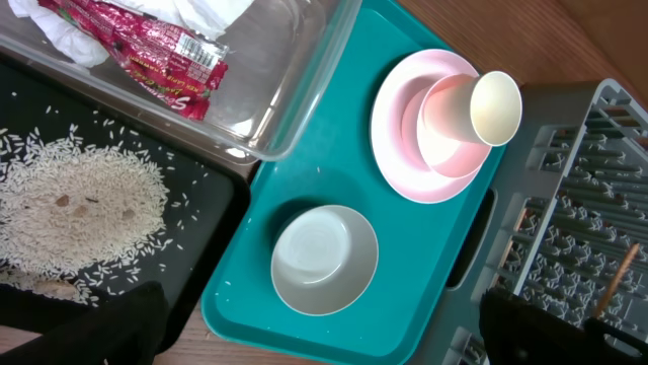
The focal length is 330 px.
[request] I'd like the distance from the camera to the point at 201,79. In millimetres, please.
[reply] Approximately 273 millimetres.
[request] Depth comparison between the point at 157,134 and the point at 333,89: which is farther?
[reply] The point at 333,89.
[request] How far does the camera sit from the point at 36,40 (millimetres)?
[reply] Approximately 261 millimetres.
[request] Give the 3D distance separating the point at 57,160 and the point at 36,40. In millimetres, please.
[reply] Approximately 97 millimetres.
